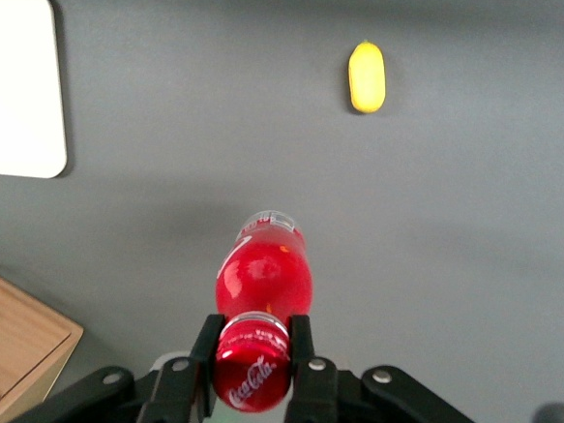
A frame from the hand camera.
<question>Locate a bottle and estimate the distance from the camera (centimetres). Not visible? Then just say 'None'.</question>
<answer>(263, 275), 16.9 centimeters</answer>
